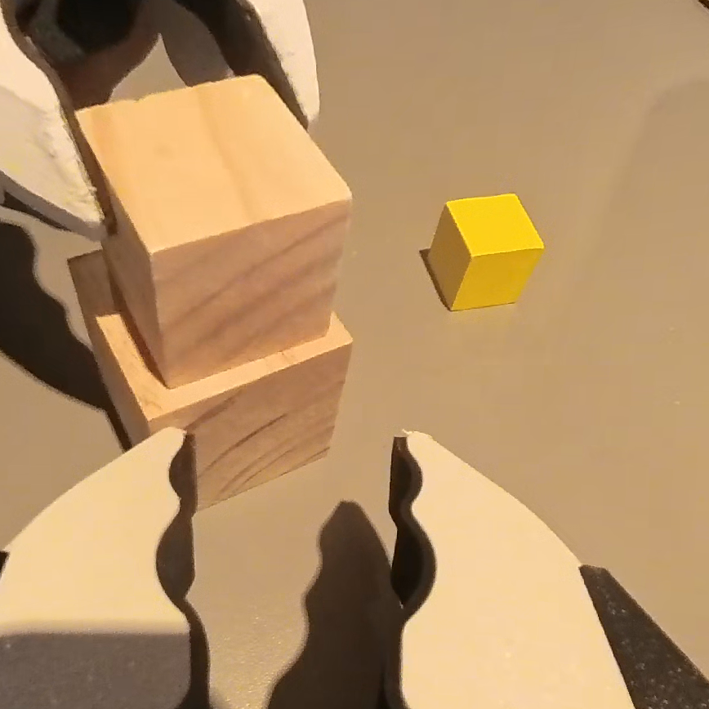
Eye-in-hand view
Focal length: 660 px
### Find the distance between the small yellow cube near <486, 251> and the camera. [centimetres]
21.9 cm

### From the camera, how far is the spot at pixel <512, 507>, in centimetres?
10.1 cm

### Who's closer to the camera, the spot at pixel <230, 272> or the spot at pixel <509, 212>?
the spot at pixel <230, 272>

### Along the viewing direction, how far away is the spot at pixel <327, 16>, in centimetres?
34.2 cm

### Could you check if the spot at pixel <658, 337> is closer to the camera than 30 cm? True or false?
true

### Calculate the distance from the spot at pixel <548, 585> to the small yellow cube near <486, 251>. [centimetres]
14.7 cm

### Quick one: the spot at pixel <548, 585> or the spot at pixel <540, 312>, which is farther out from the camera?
the spot at pixel <540, 312>

